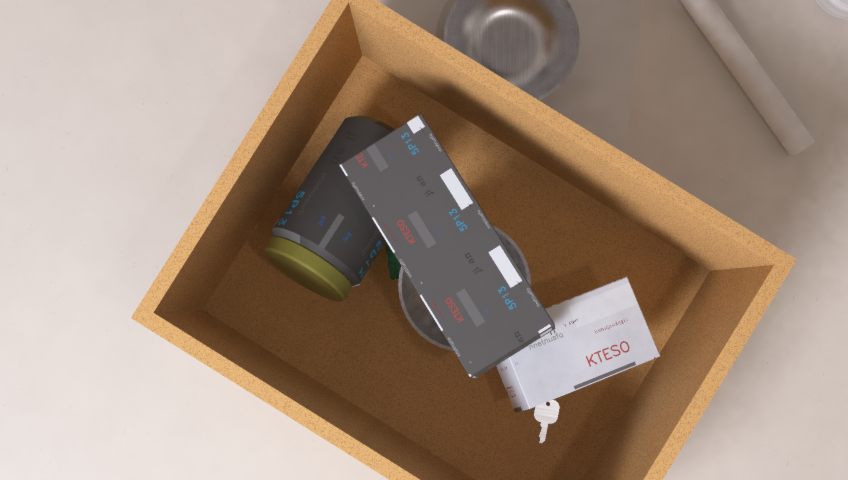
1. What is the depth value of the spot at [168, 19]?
Around 120.1 cm.
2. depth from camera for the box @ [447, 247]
98.7 cm or so.
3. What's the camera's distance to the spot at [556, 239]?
Looks like 118.9 cm.
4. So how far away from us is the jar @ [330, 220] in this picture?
The jar @ [330, 220] sits about 107.0 cm away.
